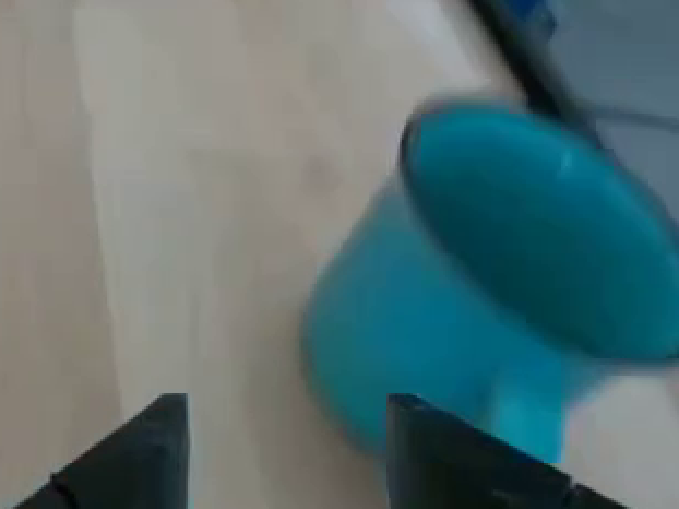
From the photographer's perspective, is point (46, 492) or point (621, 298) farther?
point (621, 298)

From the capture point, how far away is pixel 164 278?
0.896 ft

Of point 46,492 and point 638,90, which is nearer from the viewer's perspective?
point 46,492

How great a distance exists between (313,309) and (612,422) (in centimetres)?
15.7

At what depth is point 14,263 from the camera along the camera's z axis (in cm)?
24.5

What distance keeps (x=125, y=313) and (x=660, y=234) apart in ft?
0.628

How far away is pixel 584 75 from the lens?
8.692 feet

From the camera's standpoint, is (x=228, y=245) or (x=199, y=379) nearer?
(x=199, y=379)

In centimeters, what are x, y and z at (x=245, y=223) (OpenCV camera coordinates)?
(-4.2, -1.3, 31.2)

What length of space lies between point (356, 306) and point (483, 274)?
8.6cm

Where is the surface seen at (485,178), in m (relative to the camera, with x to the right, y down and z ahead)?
(0.053, -0.028, 0.283)

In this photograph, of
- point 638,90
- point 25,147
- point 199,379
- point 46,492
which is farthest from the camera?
point 638,90

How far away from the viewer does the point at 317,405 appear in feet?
0.884

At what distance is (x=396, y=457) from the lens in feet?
0.325

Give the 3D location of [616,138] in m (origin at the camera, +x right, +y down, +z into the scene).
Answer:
(0.863, -0.363, 2.464)

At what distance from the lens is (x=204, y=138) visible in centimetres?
33.5

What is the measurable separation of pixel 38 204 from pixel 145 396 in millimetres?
91

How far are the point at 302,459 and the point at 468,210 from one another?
0.380ft

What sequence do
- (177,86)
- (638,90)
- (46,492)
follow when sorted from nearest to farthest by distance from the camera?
1. (46,492)
2. (177,86)
3. (638,90)

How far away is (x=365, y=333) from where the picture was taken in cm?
24.3

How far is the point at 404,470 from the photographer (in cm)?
9.6

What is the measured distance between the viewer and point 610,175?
28.0cm

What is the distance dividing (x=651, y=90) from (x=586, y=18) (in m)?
0.401
